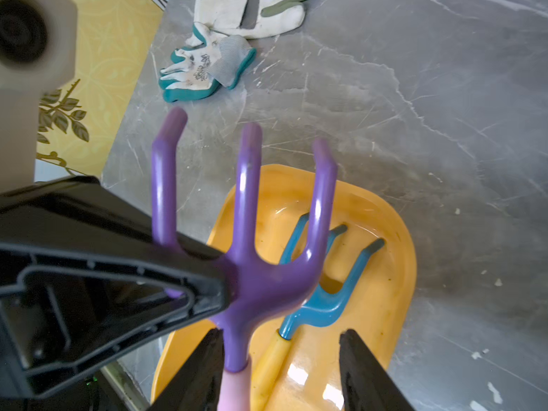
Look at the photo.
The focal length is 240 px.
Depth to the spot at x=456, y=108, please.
~8.2 inches

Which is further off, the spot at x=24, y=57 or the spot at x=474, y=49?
The spot at x=474, y=49

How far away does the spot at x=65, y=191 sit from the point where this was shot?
~4.0 inches

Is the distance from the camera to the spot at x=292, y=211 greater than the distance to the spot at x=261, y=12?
No

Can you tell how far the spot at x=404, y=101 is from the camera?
~9.1 inches

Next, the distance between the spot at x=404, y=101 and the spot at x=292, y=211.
~5.8 inches

